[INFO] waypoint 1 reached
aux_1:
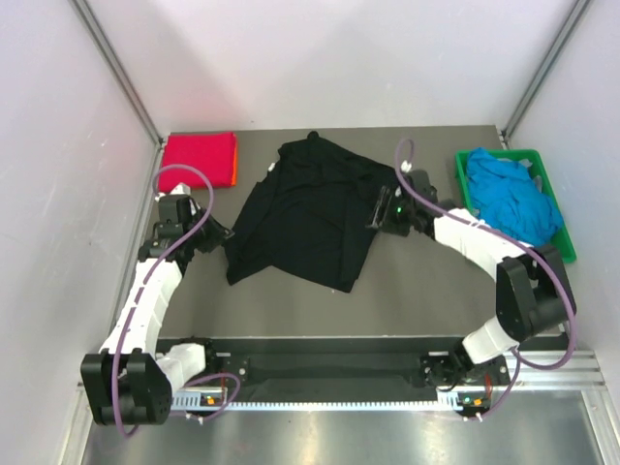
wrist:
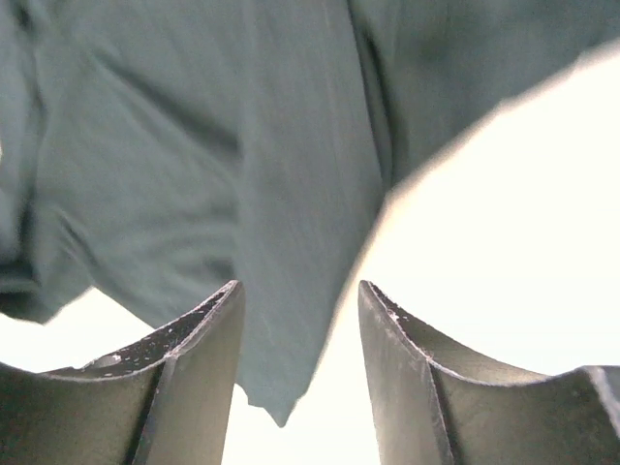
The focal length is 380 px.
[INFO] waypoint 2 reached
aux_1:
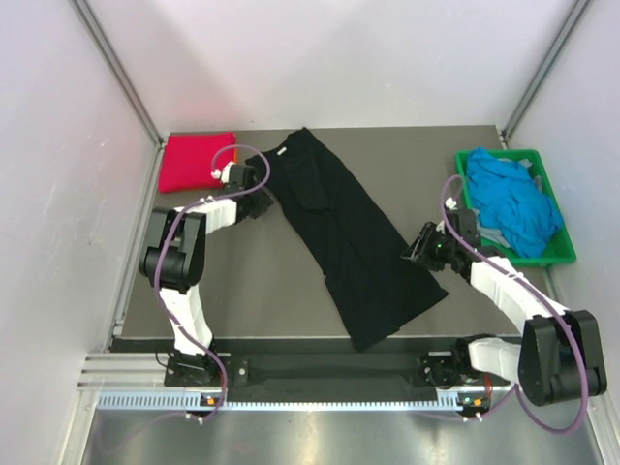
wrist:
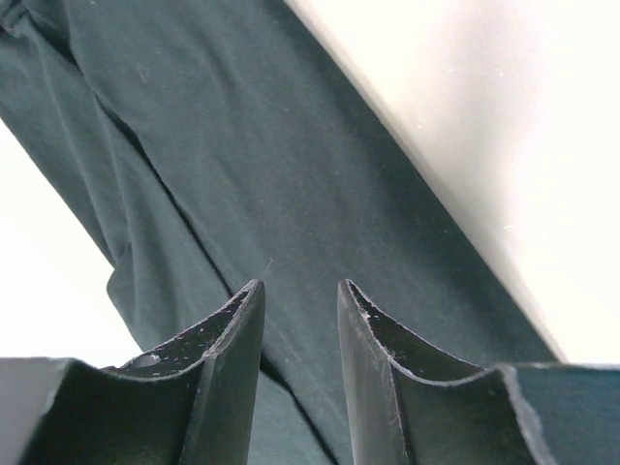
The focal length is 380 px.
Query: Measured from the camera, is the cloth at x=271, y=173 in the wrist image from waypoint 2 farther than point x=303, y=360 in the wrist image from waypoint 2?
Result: No
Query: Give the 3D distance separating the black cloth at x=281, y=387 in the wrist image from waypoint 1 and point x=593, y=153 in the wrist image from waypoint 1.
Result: 24.3 centimetres
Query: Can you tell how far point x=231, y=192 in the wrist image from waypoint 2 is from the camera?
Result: 21.7 centimetres
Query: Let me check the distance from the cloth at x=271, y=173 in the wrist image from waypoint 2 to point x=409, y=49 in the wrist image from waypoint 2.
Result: 8.9 centimetres
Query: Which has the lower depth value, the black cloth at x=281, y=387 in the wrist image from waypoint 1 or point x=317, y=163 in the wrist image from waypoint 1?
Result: Point x=317, y=163 in the wrist image from waypoint 1
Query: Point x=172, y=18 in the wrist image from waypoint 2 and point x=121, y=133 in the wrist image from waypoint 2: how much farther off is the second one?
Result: 4.3 centimetres
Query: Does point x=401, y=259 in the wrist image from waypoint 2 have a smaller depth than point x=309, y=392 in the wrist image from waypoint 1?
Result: Yes
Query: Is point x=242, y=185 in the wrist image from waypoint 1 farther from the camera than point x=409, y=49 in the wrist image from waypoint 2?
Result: Yes
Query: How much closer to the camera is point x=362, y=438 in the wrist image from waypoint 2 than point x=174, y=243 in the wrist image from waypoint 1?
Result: 20.4 centimetres
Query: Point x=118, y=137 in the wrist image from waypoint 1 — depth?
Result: 28.7 centimetres
